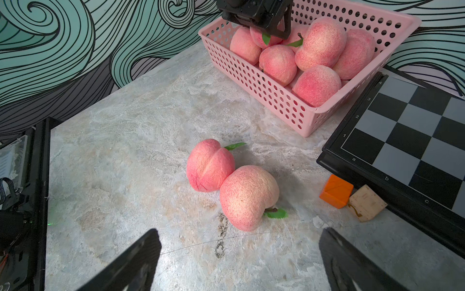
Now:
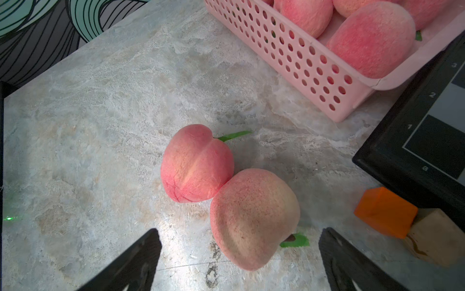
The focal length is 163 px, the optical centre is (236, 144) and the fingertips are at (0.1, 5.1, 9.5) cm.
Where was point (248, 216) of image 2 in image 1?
[245, 188]
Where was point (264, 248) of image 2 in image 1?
[255, 206]
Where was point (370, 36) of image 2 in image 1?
[313, 84]
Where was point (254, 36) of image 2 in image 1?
[247, 83]
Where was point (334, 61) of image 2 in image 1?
[293, 98]
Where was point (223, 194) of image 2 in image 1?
[229, 179]
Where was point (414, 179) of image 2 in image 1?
[349, 167]
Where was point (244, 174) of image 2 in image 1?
[242, 167]
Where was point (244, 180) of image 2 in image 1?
[242, 170]
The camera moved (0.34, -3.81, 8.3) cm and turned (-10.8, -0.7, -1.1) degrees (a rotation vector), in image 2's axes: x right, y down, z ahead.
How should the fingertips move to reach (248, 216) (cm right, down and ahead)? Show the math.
Match in image 1: (245, 188)
Lens distortion: small
With the camera's turn undone = (245, 188) rotated by (10.8, 0.7, 1.1) degrees = (246, 156)
Parallax in y = 156 - 216 = -60 px
Pixels from centre = 156 - 144 = 12 px
Depth = (focal length * move down - pixels from centre * move ahead) / parallax = (163 * (-3.81) - 12 * 8.3) / (-60) = (-621.03 - 99.6) / (-60) = -720.63 / (-60) = 12.0 cm
Right of the camera ≈ 0.9 cm
Down from the camera ≈ 4.9 cm
Offset = (right, down, depth) - fingertips = (0.9, 4.9, 12.0) - (0.1, 5.1, 9.5) = (0.8, -0.2, 2.5) cm
Between the fingers? no
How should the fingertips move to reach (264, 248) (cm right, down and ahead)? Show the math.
Match in image 1: (255, 206)
Lens distortion: small
With the camera's turn undone = (255, 206) rotated by (10.8, 0.7, 1.1) degrees = (255, 173)
Parallax in y = 173 - 248 = -75 px
Pixels from centre = 173 - 144 = 29 px
Depth = (focal length * move down - pixels from centre * move ahead) / parallax = (163 * (-3.81) - 29 * 8.3) / (-75) = (-621.03 - 240.7) / (-75) = -861.73 / (-75) = 11.5 cm
Right of the camera ≈ 2.0 cm
Down from the camera ≈ 6.9 cm
Offset = (right, down, depth) - fingertips = (2.0, 6.9, 11.5) - (0.1, 5.1, 9.5) = (1.9, 1.8, 2.0) cm
Between the fingers? no
